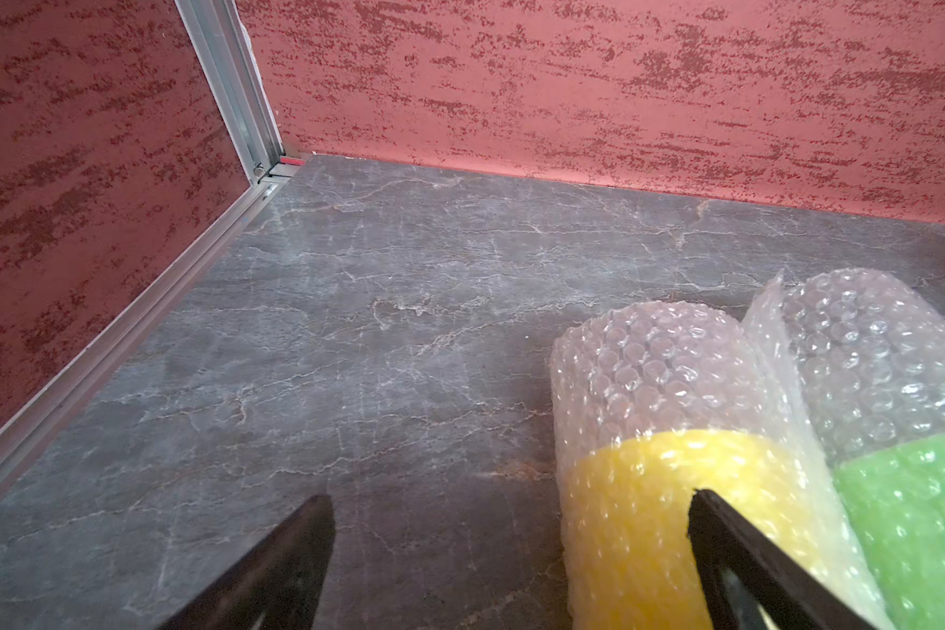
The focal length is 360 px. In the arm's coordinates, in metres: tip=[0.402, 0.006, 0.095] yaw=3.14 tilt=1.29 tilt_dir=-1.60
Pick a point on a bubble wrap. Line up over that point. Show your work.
Bubble wrap: at (671, 405)
Going straight down, the gripper lands at: (492, 587)
Error right in the picture ≈ 0.054 m
Error up in the picture ≈ 0.032 m
Picture right, in the arm's axes = (cos(yaw), sin(yaw)) = (cos(3.14), sin(3.14)) = (-1.000, 0.002)
Picture up, in the arm's axes = (-sin(yaw), cos(yaw)) = (-0.002, -1.000)
Move = error right × picture right + error up × picture up = 0.054 × (-1.000, 0.002) + 0.032 × (-0.002, -1.000) = (-0.054, -0.032) m
Goal = tip + move = (0.402, 0.006) + (-0.054, -0.032) = (0.348, -0.026) m
Distance to move = √((-0.054)² + (-0.032)²) = 0.063 m
Already lined up (within 0.02 m)? 0.063 ≥ 0.02, so no
